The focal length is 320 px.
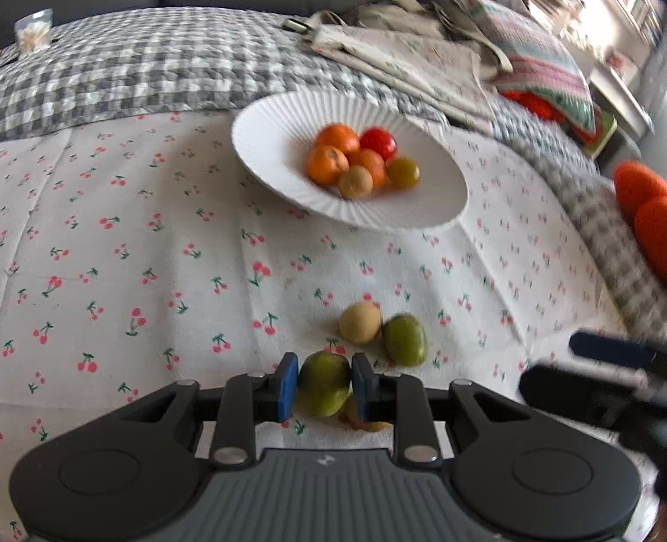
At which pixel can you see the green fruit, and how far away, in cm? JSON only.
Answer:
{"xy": [324, 383], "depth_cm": 14.1}

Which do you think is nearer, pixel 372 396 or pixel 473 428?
pixel 473 428

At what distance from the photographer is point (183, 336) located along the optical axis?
172 millimetres

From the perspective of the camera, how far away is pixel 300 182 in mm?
255

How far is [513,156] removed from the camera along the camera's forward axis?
1.365 feet

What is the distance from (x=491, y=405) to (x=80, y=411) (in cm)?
19.8

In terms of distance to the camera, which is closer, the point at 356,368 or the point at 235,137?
the point at 356,368

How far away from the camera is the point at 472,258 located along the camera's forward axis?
28.3 centimetres

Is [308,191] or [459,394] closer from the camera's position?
[459,394]

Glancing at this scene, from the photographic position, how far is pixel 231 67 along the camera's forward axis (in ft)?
1.028

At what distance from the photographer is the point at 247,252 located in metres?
0.219

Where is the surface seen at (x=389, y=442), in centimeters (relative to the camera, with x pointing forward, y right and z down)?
(16.7, 3.3, 10.0)

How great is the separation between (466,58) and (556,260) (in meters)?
0.421

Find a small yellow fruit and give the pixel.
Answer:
(376, 427)

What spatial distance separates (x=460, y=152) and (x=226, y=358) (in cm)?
38.5

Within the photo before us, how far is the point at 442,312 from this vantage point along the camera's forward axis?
0.233 meters

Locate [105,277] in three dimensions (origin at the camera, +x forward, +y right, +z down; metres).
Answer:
(0.179, -0.154, 0.003)

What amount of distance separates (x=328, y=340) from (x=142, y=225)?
161 mm

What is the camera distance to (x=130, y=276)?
0.185m
